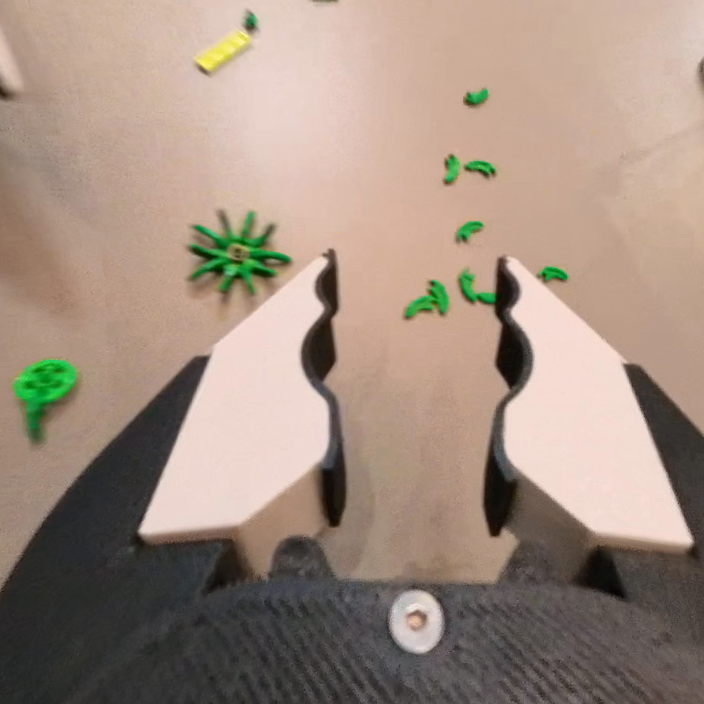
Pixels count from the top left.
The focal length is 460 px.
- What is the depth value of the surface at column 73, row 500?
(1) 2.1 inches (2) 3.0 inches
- 2
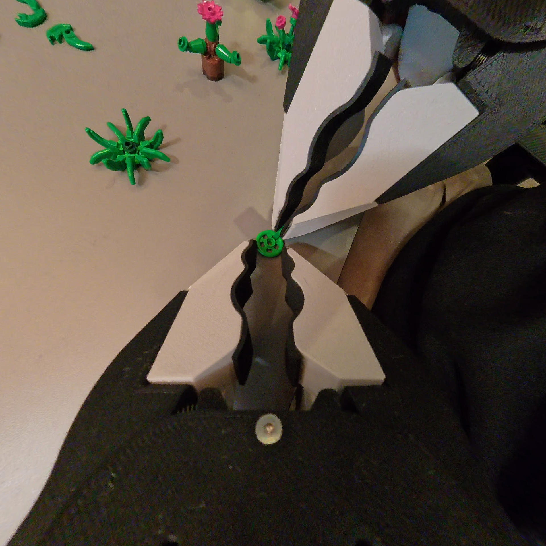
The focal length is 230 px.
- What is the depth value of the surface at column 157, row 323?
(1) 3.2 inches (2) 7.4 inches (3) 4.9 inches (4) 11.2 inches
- 1
